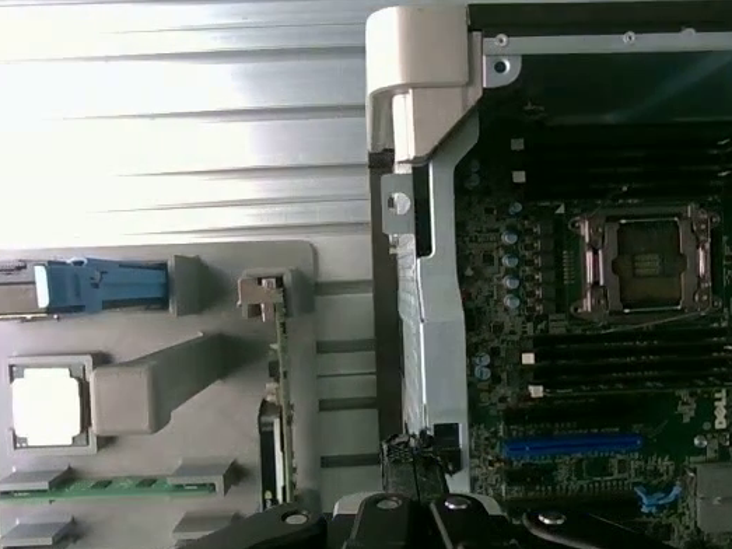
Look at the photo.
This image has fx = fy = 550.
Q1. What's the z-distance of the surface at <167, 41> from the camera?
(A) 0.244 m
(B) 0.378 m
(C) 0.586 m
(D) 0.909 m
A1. (B)

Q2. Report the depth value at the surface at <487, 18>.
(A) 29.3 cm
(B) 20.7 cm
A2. (B)

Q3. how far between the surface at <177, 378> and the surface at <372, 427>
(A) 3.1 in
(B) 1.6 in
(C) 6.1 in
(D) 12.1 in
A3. (C)

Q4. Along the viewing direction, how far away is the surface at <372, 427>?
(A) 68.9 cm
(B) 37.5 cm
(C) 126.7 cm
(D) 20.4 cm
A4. (B)

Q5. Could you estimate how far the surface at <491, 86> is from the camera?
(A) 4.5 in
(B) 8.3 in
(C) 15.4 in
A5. (B)

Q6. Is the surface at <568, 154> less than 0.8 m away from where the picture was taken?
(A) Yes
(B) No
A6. (A)

